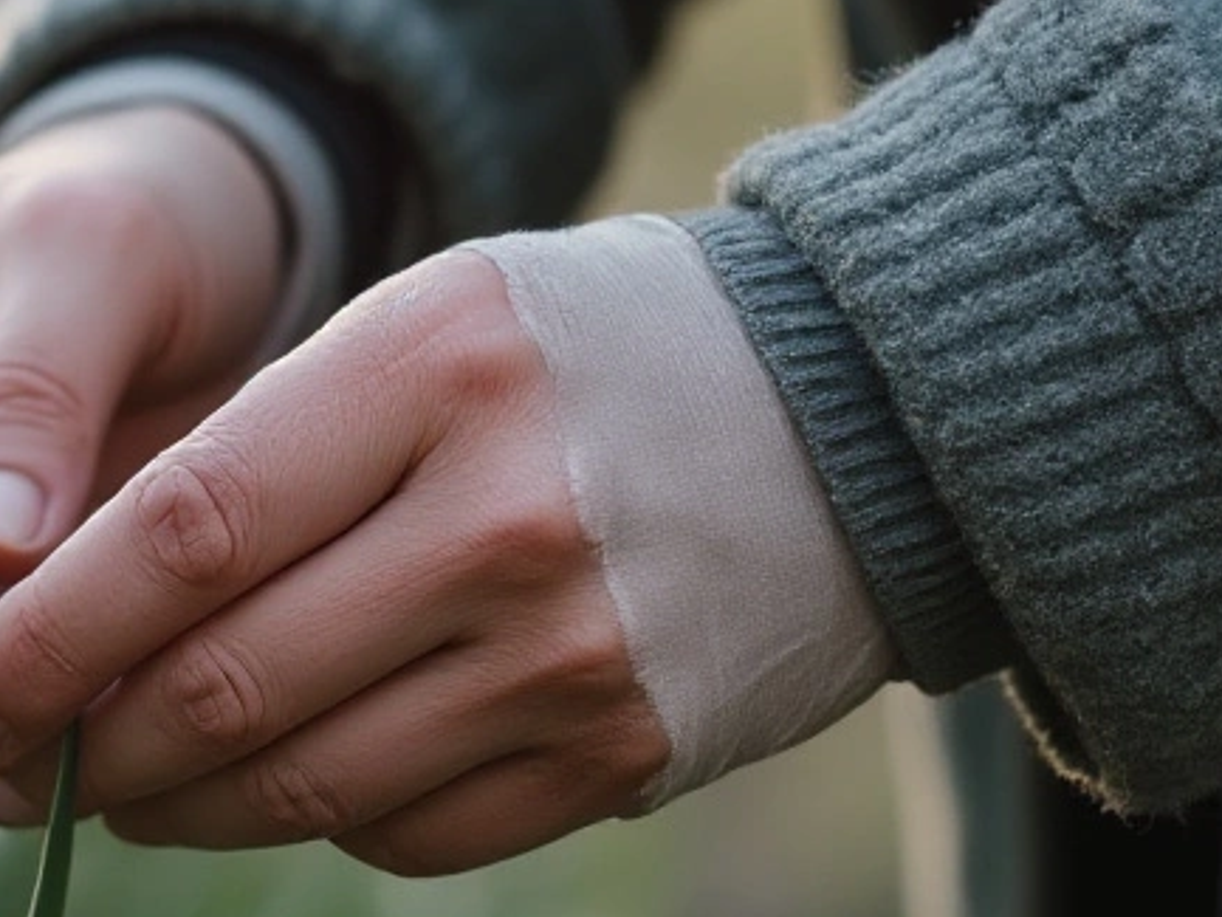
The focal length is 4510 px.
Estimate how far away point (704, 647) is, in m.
0.614
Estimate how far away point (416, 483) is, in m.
0.613
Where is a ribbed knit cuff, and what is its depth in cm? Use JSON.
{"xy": [1102, 368], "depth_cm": 60.8}
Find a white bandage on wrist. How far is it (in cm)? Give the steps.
Location: (698, 498)
Endpoints: (588, 229), (791, 743)
Span in the image = √((791 − 588)² + (743 − 229)²) = 553 px
Physical span ≈ 7.5 cm
Depth = focal length × physical span ÷ span in the image = 4510 × 7.5 ÷ 553 = 61.2 cm
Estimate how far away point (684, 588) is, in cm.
61.1
